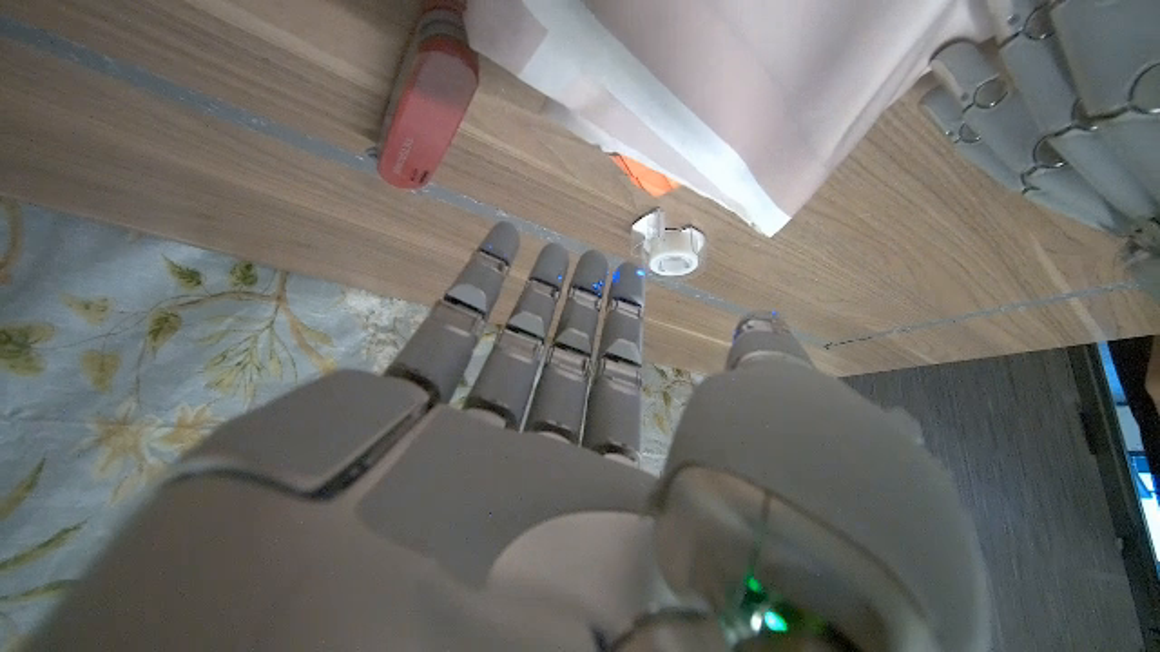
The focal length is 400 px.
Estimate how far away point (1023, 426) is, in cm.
153.0
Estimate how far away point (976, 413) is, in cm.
163.7
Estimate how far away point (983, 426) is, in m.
1.612
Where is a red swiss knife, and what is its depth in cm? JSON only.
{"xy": [430, 87], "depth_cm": 19.0}
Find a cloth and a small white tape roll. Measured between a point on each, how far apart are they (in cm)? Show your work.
Cloth: pixel (725, 82), depth ≈ 16.2 cm
Small white tape roll: pixel (675, 245), depth ≈ 33.8 cm
Offset in the image plane ≈ 2.9 cm
Depth offset = 33.8 - 16.2 = 17.6 cm
Total distance = √(offset in the image plane² + depth offset²) = √(2.9² + 17.6²) = 17.8 cm
